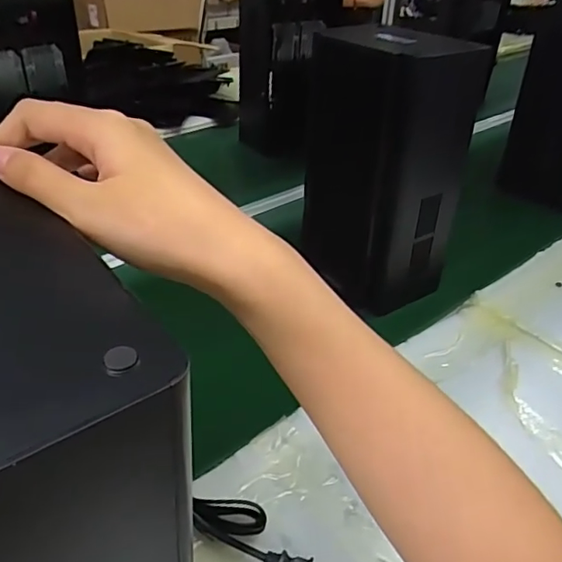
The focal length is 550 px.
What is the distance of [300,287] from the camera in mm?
243

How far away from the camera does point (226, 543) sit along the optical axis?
1.575 feet

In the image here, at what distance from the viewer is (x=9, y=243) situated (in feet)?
0.737

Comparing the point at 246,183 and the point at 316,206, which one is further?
the point at 246,183

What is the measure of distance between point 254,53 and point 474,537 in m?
1.122

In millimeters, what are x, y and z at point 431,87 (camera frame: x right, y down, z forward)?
(169, -218, 624)

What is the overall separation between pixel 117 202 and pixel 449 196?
1.945ft

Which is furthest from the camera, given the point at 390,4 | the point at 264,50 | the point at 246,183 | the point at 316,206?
the point at 390,4

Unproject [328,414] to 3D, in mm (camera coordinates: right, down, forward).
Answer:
(23, 63, 262)

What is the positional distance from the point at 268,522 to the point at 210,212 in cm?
36.7

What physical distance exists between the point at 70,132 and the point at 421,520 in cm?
23.7

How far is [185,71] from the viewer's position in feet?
4.991

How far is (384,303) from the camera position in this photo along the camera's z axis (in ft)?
2.518

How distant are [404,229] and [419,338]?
14.4 cm

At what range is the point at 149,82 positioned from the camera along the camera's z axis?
1484 millimetres

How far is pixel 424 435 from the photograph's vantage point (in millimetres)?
245

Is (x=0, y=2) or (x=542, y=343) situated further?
(x=0, y=2)

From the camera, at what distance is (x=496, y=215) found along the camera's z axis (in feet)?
3.742

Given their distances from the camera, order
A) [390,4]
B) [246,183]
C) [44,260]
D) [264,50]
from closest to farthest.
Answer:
[44,260] → [264,50] → [246,183] → [390,4]

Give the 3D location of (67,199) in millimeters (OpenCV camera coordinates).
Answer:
(-93, -35, 242)

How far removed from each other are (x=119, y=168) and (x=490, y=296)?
26.42 inches

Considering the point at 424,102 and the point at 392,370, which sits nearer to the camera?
the point at 392,370

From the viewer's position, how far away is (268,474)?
54.6 cm
